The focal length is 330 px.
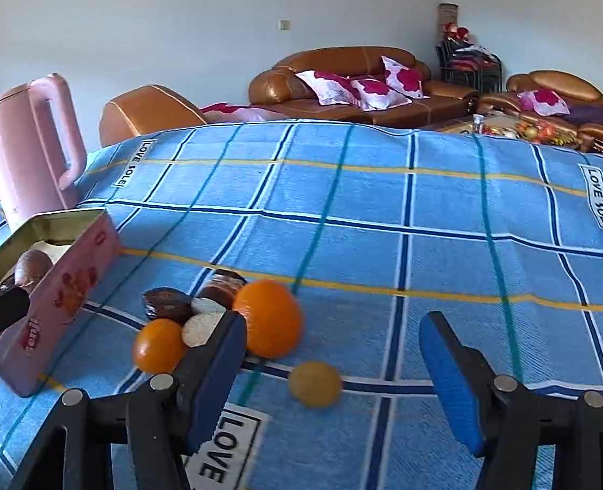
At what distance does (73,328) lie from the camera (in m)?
0.22

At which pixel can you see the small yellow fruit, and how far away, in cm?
(315, 382), 15.8 cm

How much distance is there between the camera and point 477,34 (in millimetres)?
3033

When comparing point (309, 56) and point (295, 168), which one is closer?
point (295, 168)

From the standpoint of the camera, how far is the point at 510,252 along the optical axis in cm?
24.0

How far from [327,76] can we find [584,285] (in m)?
2.32

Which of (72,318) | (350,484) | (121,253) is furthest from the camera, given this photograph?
(121,253)

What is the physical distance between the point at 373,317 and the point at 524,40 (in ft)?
13.82

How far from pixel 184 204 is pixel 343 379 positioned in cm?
27.2

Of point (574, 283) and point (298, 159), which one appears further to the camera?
point (298, 159)

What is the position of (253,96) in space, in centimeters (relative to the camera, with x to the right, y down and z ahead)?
(-39.3, -114.3, 234.6)

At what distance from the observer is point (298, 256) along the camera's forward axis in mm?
272

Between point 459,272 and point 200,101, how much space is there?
2459 millimetres

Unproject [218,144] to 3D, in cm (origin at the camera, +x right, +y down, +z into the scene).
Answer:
(-11.1, -13.1, 41.2)

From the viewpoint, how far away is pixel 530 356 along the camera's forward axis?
160mm

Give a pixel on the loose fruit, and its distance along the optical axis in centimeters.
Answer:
(268, 317), 17.7 centimeters

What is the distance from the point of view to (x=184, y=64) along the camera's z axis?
2030mm

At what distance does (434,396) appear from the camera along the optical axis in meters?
0.15

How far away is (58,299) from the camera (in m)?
0.21
